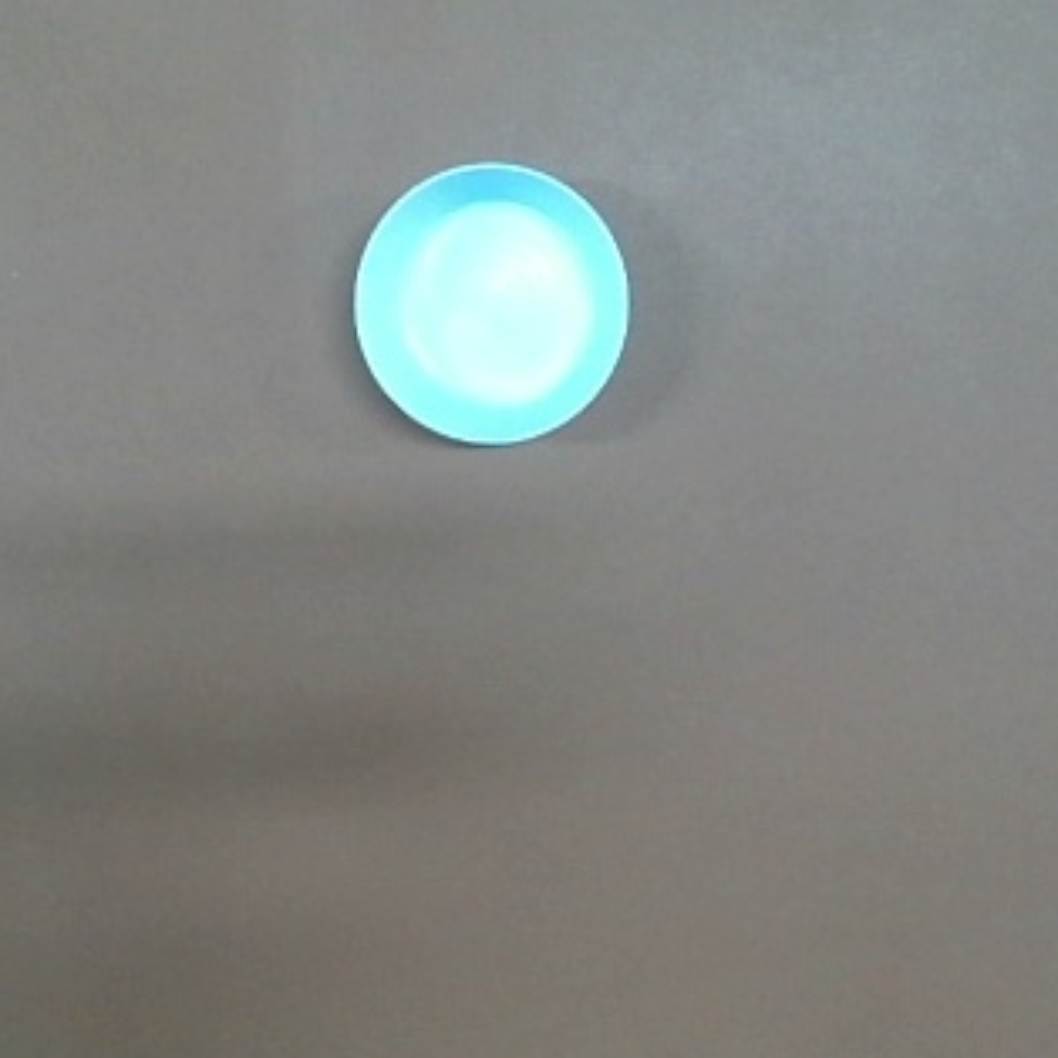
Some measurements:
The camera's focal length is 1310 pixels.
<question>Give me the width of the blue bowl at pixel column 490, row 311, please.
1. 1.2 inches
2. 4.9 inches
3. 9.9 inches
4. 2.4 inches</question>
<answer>2</answer>
